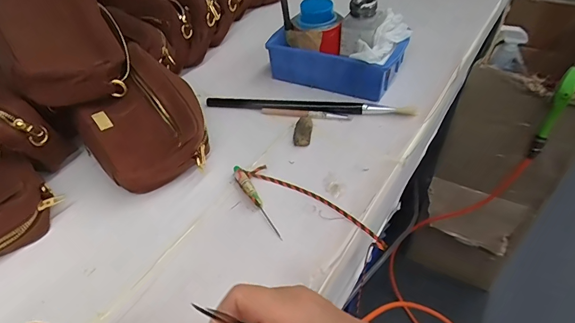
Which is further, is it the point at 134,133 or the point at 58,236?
the point at 134,133

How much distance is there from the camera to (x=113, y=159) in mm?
453

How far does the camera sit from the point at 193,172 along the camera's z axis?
1.532 feet

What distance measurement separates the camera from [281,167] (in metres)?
0.487

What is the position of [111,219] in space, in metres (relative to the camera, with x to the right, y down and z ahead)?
(-0.196, 0.065, 0.436)

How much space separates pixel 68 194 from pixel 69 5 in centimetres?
24.4

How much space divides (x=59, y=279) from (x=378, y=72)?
0.455 metres

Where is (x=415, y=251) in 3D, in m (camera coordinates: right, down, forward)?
(0.361, 0.255, 1.103)

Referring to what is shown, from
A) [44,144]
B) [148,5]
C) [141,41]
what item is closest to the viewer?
[44,144]

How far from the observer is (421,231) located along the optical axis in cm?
103.7

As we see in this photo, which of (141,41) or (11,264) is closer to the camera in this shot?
(11,264)

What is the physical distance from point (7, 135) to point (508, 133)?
85.7 centimetres

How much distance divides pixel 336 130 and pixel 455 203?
1.924 ft

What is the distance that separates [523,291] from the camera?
3.684 ft

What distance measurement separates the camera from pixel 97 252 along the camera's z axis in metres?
0.412

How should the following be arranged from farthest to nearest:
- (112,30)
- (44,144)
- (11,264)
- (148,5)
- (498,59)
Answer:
(498,59)
(148,5)
(112,30)
(44,144)
(11,264)

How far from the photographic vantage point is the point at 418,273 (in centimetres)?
116.1

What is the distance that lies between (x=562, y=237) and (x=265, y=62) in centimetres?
89.1

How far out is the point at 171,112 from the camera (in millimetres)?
478

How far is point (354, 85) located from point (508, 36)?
23.70 inches

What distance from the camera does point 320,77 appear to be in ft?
1.937

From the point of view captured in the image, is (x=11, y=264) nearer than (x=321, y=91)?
Yes

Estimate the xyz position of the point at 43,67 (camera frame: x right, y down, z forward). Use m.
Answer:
(-0.269, -0.104, 0.430)
